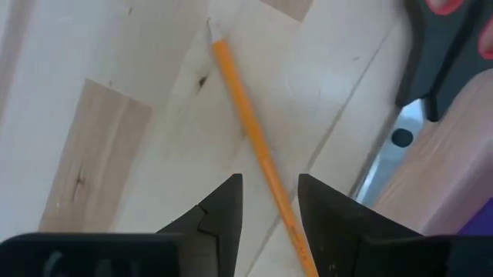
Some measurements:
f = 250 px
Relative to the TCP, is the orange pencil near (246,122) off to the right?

No

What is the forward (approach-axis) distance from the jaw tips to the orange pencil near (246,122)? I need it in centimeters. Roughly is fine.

3 centimeters or so.

